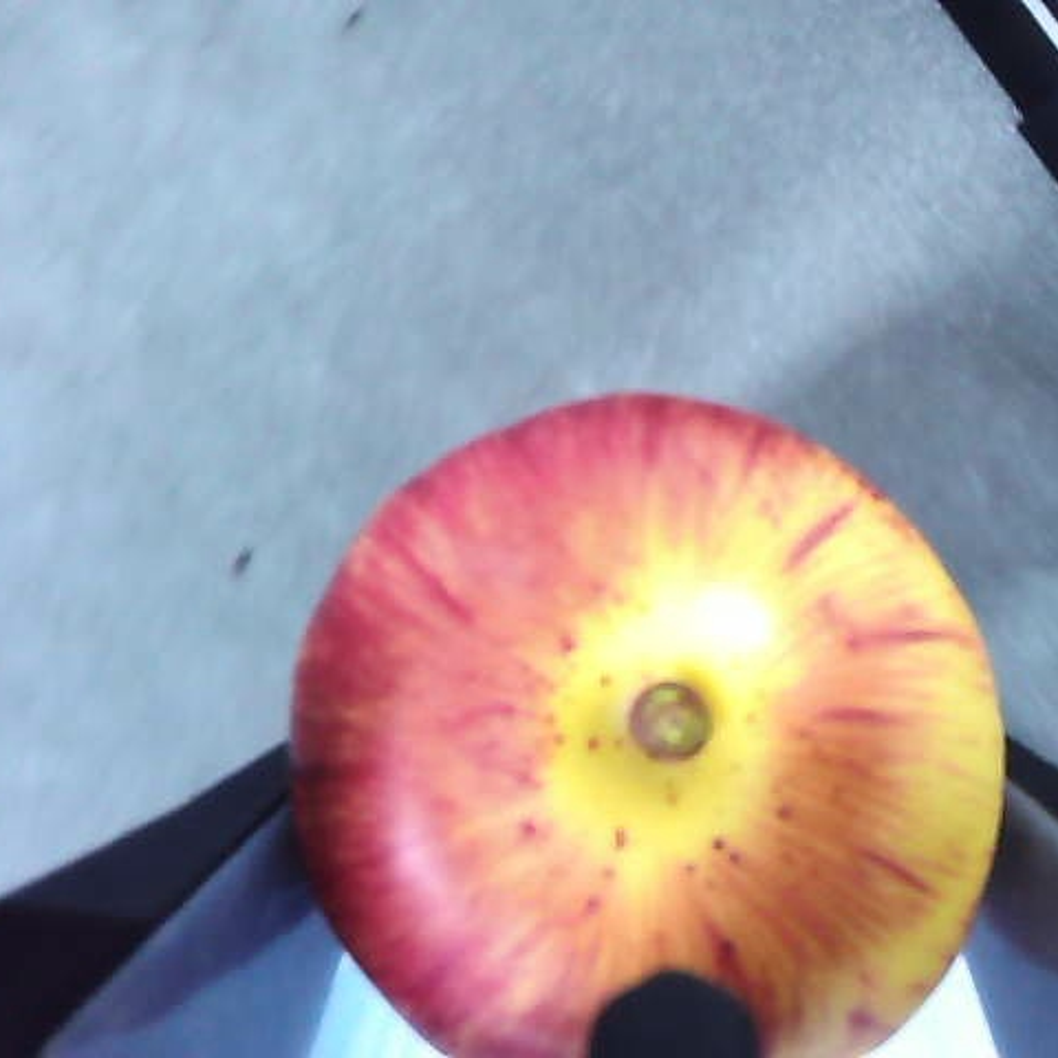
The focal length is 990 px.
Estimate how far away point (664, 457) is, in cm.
9.8
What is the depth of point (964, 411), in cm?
22.1
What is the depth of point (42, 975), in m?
0.077
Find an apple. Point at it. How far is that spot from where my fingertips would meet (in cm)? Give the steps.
Where the fingertips would meet: pixel (658, 717), depth: about 13.4 cm
Apple: pixel (649, 706), depth: about 9.1 cm
Forward = object depth - fingertip depth = 9.1 - 13.4 = -4.3 cm
Right of the fingertips: about -0.1 cm
Down from the fingertips: about -0.9 cm
Distance = sqrt(forward^2 + right^2 + down^2) = sqrt((-4.3)^2 + (-0.1)^2 + (-0.9)^2) = 4.4 cm
